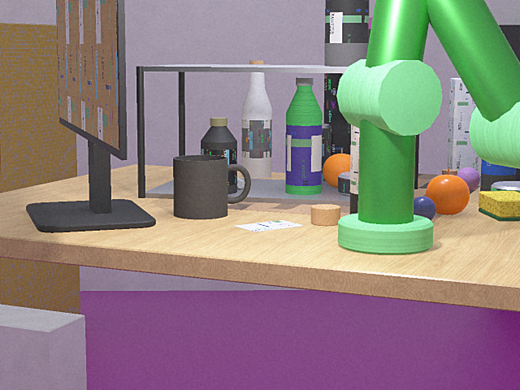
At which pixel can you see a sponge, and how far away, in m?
(500, 205), 1.459 m

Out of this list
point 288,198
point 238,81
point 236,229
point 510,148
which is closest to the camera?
point 510,148

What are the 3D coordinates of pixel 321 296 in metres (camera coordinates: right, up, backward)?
(0.282, -0.469, -4.486)

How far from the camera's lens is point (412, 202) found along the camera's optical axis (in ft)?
4.113

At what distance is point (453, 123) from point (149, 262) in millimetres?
792

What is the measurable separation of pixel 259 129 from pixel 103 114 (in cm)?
67.2

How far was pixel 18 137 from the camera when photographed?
3.645 m

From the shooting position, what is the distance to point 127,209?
59.09 inches

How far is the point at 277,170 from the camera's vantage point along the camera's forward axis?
452.3 cm

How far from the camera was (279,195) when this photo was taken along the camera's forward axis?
165.5 cm

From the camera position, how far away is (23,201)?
1631 millimetres

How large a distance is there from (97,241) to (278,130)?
10.593ft

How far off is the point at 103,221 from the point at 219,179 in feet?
0.626

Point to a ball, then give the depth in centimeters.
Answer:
[424,207], 142.4 centimeters

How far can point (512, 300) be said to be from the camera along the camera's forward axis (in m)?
1.072

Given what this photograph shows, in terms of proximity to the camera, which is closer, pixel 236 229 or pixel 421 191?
pixel 236 229

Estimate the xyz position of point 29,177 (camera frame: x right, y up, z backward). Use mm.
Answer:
(-879, 67, -3725)

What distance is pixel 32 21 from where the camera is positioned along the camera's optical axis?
4.383m

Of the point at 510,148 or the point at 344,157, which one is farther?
the point at 344,157
